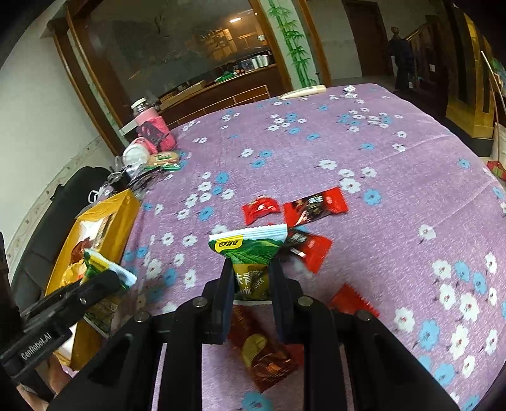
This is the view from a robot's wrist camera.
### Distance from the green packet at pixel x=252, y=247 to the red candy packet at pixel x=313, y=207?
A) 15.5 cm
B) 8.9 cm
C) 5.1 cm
B

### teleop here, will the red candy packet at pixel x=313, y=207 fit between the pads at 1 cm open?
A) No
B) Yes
A

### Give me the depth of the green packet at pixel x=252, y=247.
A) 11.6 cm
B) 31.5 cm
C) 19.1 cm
A

